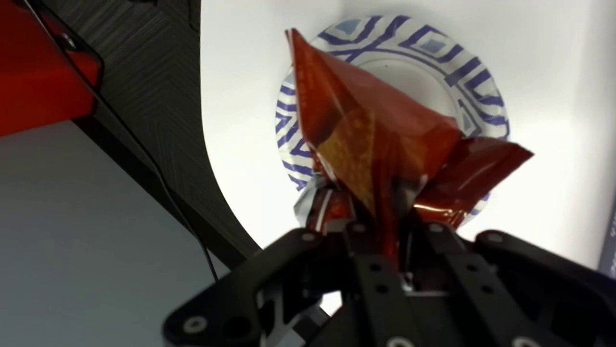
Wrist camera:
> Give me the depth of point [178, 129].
1.55m
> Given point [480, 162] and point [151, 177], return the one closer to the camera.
point [480, 162]
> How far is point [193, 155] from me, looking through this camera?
1.57m
